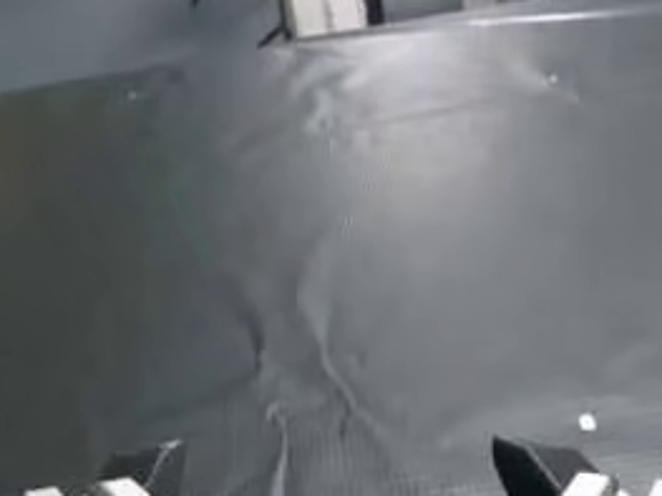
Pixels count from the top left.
I'm trying to figure out how much farther back point (469, 134) is than point (192, 444). Any idea?
Answer:
about 0.157 metres
Does point (8, 8) appear deeper in the image than point (577, 373)? Return a boolean.
Answer:
true
Tell me which of point (383, 112) and point (353, 351) sits nearer to the lens.
Answer:
point (353, 351)
What's the spatial distance between point (192, 444) and point (353, 351)?
Answer:
about 0.074 metres
Find the real distance, not the image one, between point (8, 8) and point (31, 353).
Answer:
about 3.793 metres
